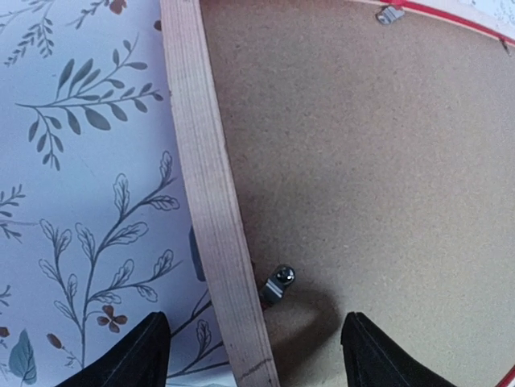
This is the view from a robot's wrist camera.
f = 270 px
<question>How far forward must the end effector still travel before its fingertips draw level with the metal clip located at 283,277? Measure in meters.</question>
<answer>0.013 m</answer>
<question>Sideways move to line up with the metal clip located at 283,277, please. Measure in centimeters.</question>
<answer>1.0 cm to the right</answer>
